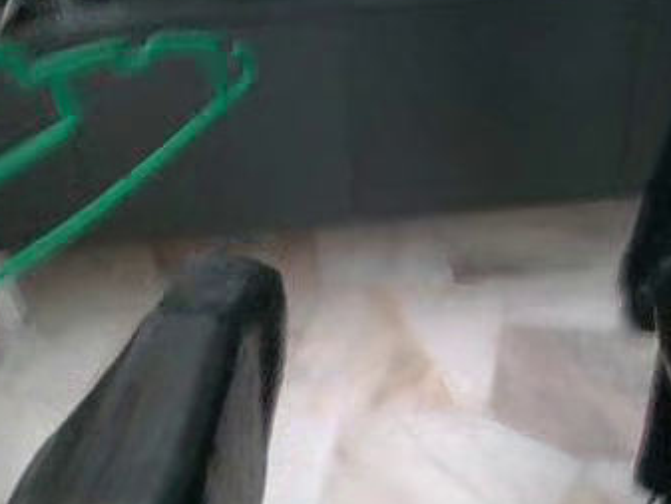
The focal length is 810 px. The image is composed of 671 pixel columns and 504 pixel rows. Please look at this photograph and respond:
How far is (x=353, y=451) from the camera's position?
1.174 meters

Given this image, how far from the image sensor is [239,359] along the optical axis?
7.3 centimetres

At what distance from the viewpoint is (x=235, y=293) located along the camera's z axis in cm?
8.1

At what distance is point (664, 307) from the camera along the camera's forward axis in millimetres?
100

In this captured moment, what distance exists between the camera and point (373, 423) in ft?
3.976

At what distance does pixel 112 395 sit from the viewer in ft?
0.223
